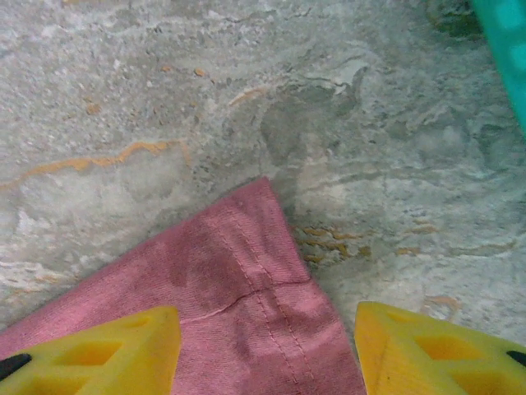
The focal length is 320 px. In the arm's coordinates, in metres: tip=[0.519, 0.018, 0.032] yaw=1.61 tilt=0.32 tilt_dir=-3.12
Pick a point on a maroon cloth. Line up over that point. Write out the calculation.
Maroon cloth: at (264, 332)
Where the gripper would land: (267, 303)
Offset right in the picture ≈ -0.001 m
Offset up in the picture ≈ -0.011 m
Picture right, in the arm's axes = (cos(yaw), sin(yaw)) = (cos(1.61), sin(1.61)) = (-0.039, 0.999)
Picture up, in the arm's axes = (-sin(yaw), cos(yaw)) = (-0.999, -0.039)
Move = offset right × picture right + offset up × picture up = -0.001 × (-0.039, 0.999) + (-0.011) × (-0.999, -0.039) = (0.011, -0.001) m
Target = tip + move = (0.519, 0.018) + (0.011, -0.001) = (0.530, 0.017) m
Length of the move = √(0.011² + (-0.001)²) = 0.011 m
Lined up before the move (within 0.02 m)? 0.011 < 0.02, so yes
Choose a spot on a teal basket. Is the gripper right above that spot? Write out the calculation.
Teal basket: at (501, 16)
Where the gripper would land: (267, 303)
Offset right in the picture ≈ 0.063 m
Offset up in the picture ≈ 0.082 m
Picture right, in the arm's axes = (cos(yaw), sin(yaw)) = (cos(1.61), sin(1.61)) = (-0.039, 0.999)
Picture up, in the arm's axes = (-sin(yaw), cos(yaw)) = (-0.999, -0.039)
Move = offset right × picture right + offset up × picture up = 0.063 × (-0.039, 0.999) + 0.082 × (-0.999, -0.039) = (-0.084, 0.060) m
Target = tip + move = (0.519, 0.018) + (-0.084, 0.060) = (0.435, 0.078) m
Length of the move = √((-0.084)² + 0.060²) = 0.103 m
Lined up (within 0.02 m)? 0.103 ≥ 0.02, so no
